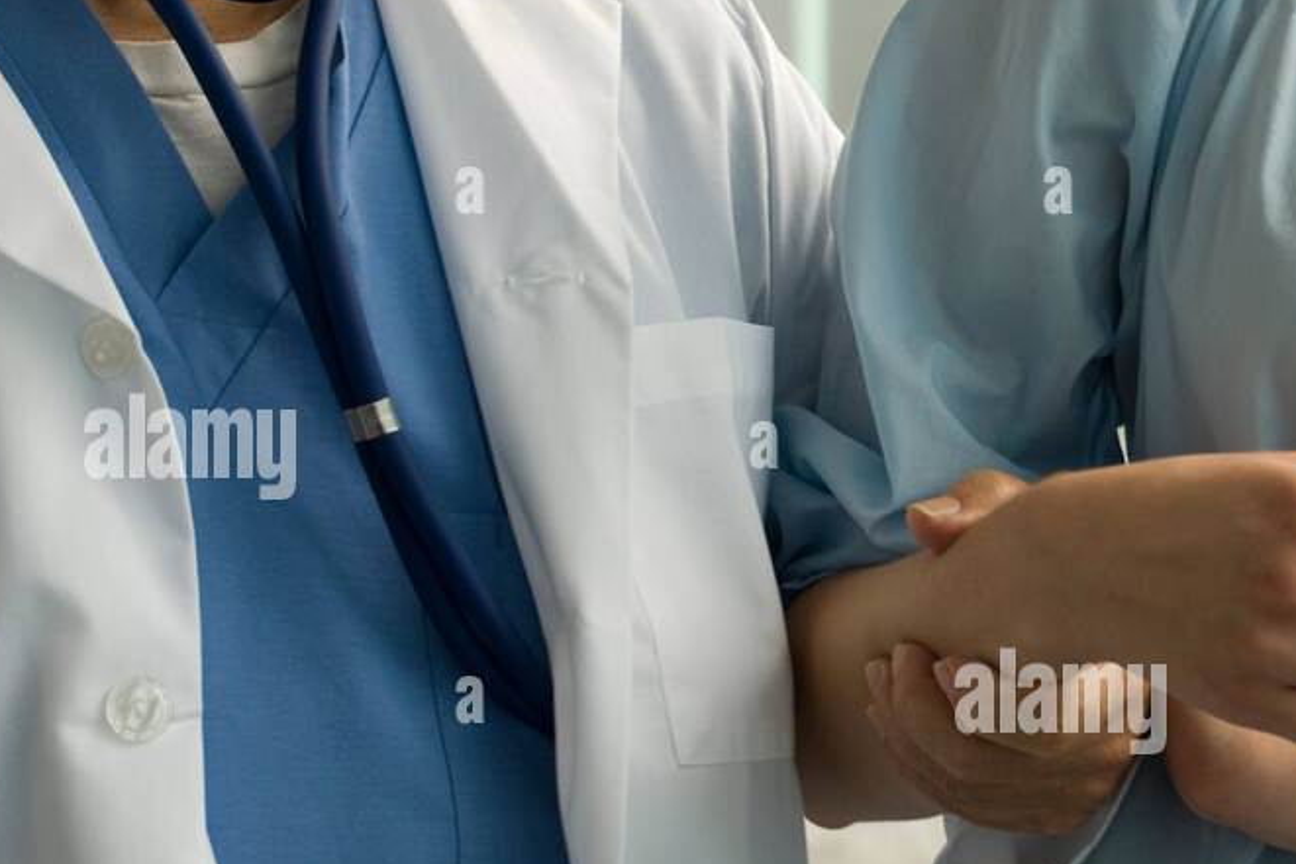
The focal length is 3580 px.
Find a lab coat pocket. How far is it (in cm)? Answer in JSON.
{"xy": [712, 539], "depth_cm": 106.1}
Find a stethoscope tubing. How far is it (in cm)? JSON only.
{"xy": [336, 294], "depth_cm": 99.3}
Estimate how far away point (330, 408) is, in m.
1.013
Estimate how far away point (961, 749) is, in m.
0.994
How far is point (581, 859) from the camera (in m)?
1.022
